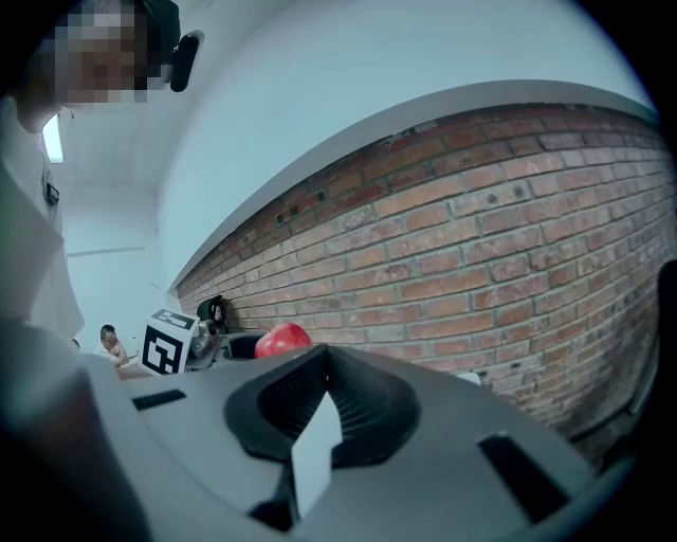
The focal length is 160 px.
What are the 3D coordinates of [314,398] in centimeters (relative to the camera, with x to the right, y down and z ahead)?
(-1.5, 8.5, 8.8)

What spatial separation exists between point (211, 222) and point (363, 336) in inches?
29.50

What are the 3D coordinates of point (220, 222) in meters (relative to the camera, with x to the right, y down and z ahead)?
(-0.453, -0.181, 0.529)

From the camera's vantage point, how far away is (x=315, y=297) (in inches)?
21.08

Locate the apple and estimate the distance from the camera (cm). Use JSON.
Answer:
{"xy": [281, 341], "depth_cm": 19.1}

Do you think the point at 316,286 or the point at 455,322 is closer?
the point at 455,322

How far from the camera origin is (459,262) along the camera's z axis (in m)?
0.33

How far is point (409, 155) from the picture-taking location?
0.34 meters

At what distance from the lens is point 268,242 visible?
60.7cm

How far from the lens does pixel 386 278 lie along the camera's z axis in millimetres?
419

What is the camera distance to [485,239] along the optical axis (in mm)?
295

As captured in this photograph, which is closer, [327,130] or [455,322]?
[327,130]

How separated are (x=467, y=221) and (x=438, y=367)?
0.40 meters

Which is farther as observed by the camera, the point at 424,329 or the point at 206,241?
the point at 206,241

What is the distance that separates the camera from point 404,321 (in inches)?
16.02

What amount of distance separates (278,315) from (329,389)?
59.3 centimetres

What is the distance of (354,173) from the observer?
0.42m

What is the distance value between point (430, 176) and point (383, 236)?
0.646 feet
